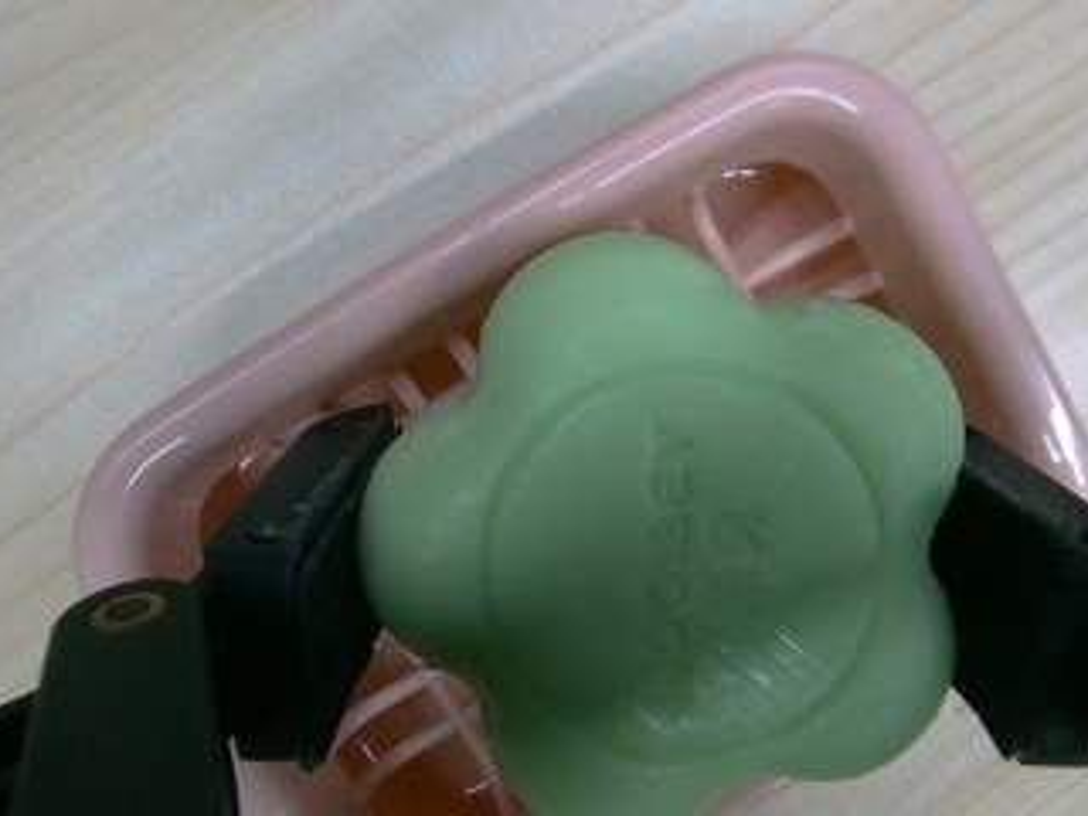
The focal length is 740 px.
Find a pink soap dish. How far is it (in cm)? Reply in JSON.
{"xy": [793, 158], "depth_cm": 9.9}
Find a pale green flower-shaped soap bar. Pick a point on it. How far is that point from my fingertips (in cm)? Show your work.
Where the fingertips would meet: at (634, 457), depth ≈ 11.4 cm
Pale green flower-shaped soap bar: at (647, 518), depth ≈ 7.0 cm
Forward = object depth - fingertip depth = 7.0 - 11.4 = -4.4 cm
Right of the fingertips ≈ -0.2 cm
Down from the fingertips ≈ 0.3 cm
Straight-line distance = sqrt(forward^2 + right^2 + down^2) = sqrt((-4.4)^2 + (-0.2)^2 + 0.3^2) = 4.4 cm
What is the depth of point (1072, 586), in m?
0.067
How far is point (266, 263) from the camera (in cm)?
11.9
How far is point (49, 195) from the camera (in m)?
0.116
